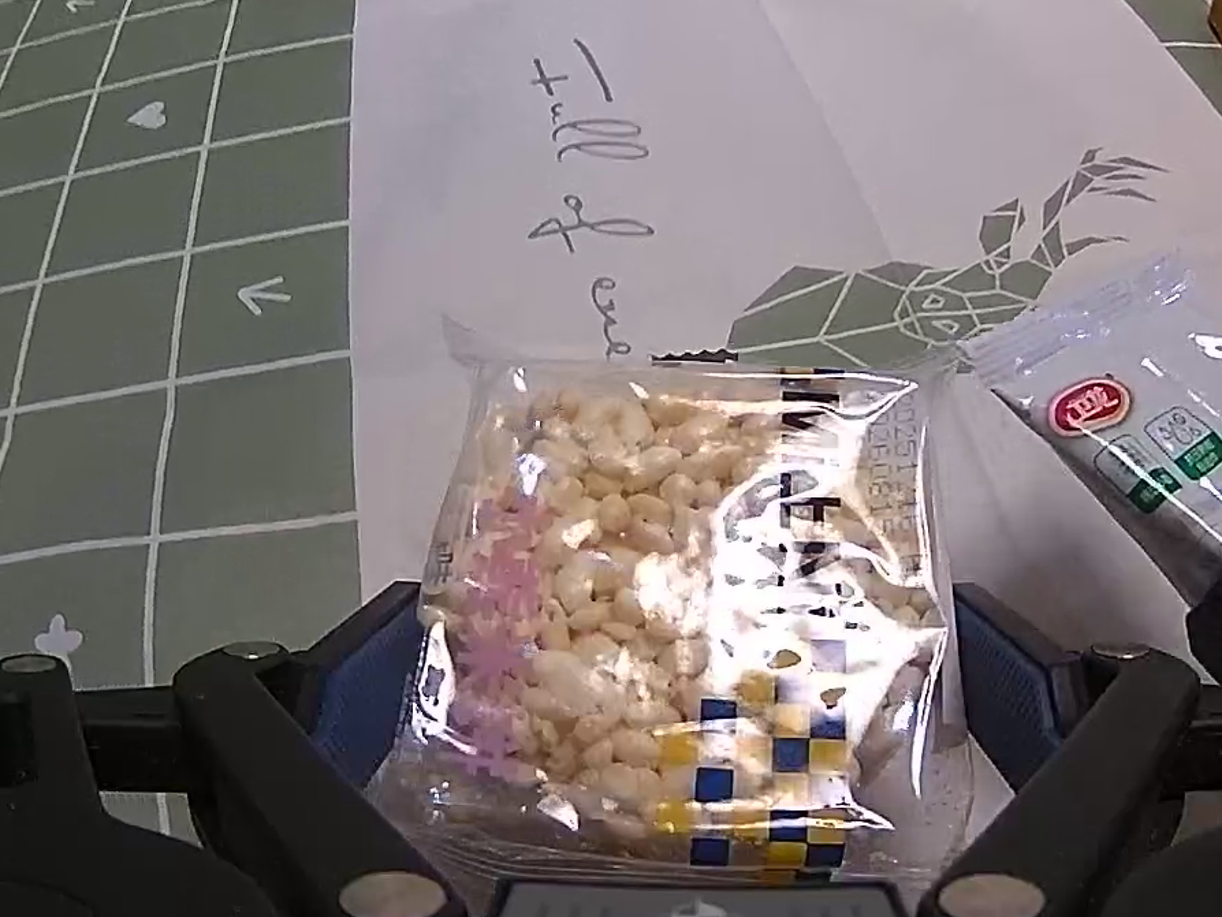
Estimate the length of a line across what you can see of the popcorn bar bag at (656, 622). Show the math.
True span ≈ 7.4 cm
Opposite edges: (423, 618), (948, 628)
Span in pixels = √((948 - 423)² + (628 - 618)²) = 525 px
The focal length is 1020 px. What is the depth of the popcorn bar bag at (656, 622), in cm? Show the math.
Depth = focal length × true span / span in pixels = 1020 × 7.4 / 525 = 14.4 cm
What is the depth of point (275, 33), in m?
0.331
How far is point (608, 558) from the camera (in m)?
0.143
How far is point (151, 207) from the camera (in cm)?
27.7
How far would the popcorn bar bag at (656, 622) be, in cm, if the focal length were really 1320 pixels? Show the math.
Depth = focal length × true span / span in pixels = 1320 × 7.4 / 525 = 18.6 cm
